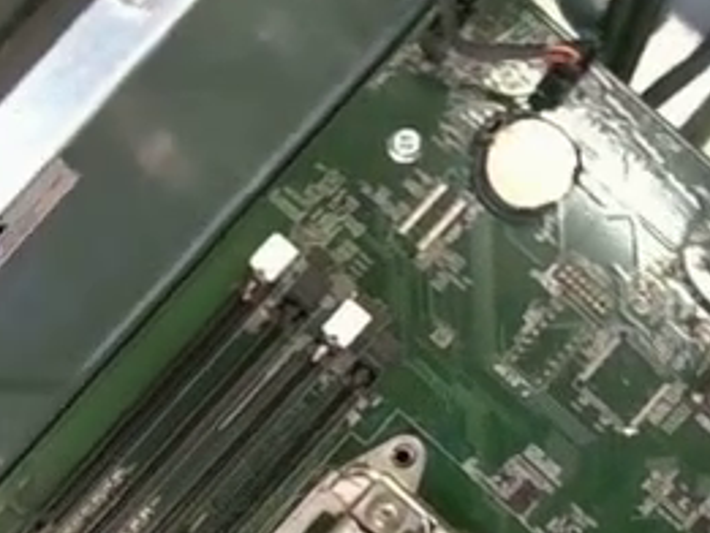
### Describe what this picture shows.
A close-up of a green computer circuit board with a round coin cell, long dark slots with white end clips, a metal bracket at the bottom and a large grey panel on the left.

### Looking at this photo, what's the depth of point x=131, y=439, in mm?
The depth is 235mm.

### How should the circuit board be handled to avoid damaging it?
By its edges, with static protection

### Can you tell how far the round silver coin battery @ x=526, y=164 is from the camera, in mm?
I'd estimate 243mm.

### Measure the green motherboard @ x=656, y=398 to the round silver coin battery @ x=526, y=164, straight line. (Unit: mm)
I'd say 60mm.

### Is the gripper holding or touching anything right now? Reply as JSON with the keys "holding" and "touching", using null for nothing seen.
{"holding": null, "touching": null}

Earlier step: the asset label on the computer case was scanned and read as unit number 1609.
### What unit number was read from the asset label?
Unit number 1609

